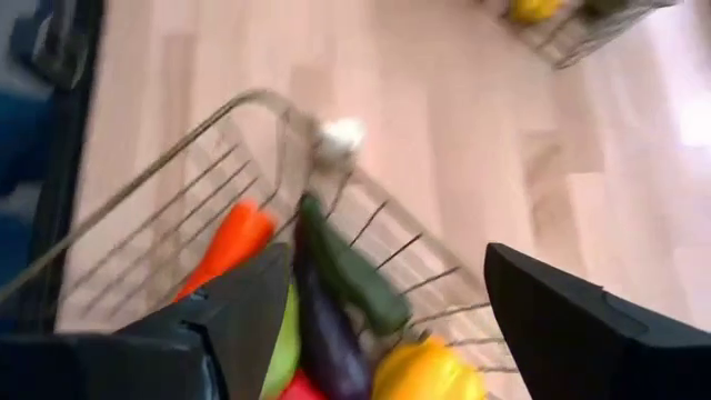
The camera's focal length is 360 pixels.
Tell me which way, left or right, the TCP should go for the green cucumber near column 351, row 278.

left

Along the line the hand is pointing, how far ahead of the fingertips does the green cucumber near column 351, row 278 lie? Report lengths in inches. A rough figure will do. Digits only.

5

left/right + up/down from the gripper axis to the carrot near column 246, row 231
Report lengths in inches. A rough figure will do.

4 left, then 3 down

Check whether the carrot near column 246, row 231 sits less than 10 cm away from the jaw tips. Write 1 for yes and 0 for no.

0

